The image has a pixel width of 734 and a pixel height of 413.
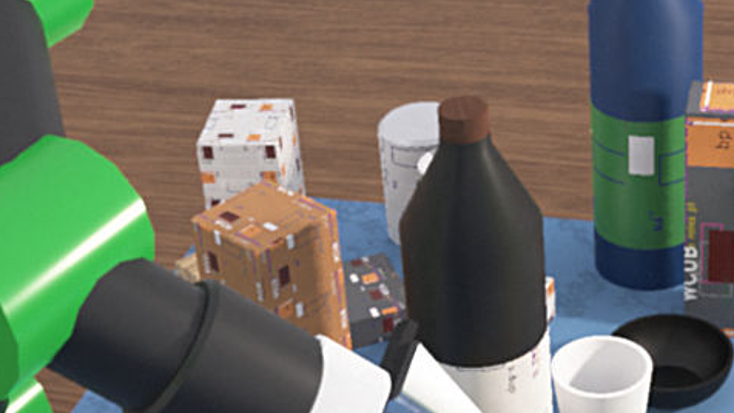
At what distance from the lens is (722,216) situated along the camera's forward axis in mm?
1217

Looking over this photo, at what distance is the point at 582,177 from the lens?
279.4 cm

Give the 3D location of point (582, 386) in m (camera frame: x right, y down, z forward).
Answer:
(0.150, 0.125, 1.162)

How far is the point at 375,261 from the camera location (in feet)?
4.47

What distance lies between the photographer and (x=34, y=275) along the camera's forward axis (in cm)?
62.8

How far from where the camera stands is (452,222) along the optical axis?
3.197 feet

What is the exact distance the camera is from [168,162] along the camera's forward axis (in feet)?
9.74

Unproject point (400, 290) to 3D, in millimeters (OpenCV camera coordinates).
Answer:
(26, 66, 1323)

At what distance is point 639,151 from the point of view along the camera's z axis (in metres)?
1.27

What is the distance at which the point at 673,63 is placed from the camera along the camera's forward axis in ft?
4.04

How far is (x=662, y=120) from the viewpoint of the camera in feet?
4.12
